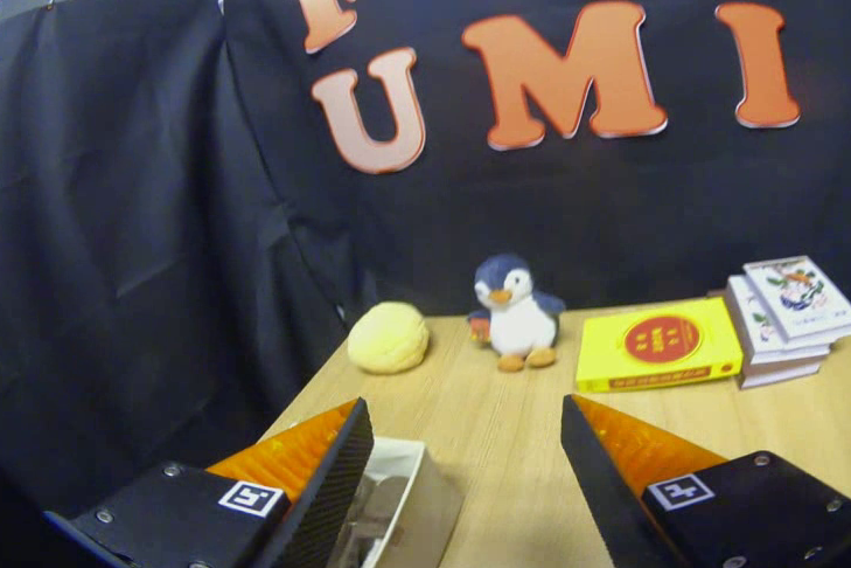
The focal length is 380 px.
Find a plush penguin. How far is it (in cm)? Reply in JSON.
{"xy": [515, 323], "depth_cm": 66.3}
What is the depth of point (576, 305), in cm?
87.1
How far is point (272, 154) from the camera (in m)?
1.077
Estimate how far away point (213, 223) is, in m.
0.952
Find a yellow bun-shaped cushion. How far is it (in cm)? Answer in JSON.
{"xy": [390, 334], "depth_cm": 70.2}
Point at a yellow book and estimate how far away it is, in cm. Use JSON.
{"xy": [661, 346], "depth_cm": 54.2}
